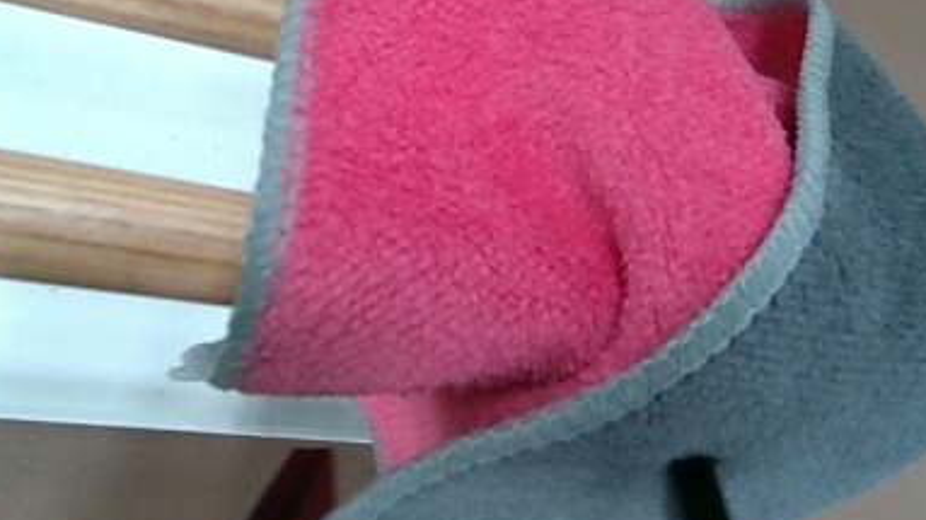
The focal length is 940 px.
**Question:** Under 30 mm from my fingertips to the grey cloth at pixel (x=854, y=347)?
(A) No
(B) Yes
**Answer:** (A)

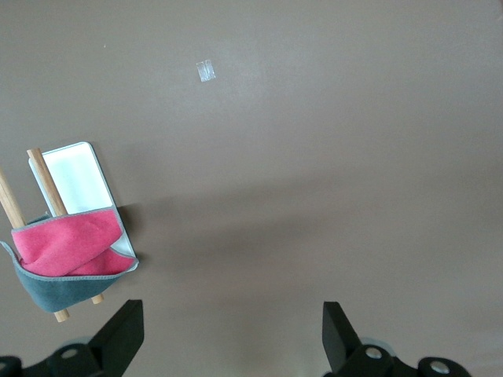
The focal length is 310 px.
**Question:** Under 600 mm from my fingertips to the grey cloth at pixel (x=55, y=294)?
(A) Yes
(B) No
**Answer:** (A)

